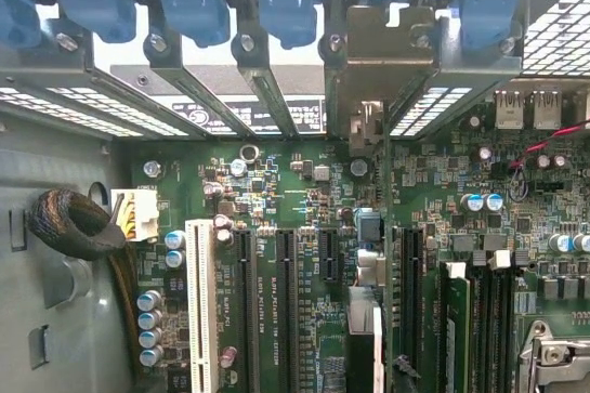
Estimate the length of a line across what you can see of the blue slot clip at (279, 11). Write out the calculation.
Real span ~ 1.2 cm
Edges: (259, 11), (315, 11)
Span in the image = 315 - 259 = 56 px
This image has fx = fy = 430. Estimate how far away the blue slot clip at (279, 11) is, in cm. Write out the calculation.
Depth = focal length * real span / span in the image = 430 * 1.2 / 56 = 9.2 cm
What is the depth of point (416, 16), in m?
0.093
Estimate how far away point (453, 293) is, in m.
0.200
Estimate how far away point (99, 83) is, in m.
0.109
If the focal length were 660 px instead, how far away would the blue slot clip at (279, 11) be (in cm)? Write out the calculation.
Depth = focal length * real span / span in the image = 660 * 1.2 / 56 = 14.1 cm
